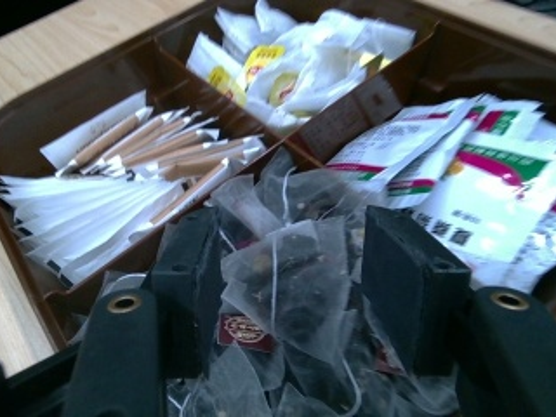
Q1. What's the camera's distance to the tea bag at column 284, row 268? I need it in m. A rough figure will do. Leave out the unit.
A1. 0.14

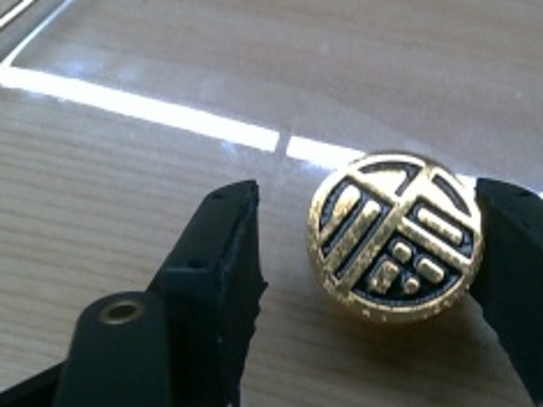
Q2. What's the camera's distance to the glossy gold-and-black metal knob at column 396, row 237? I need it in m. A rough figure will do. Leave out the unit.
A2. 0.08

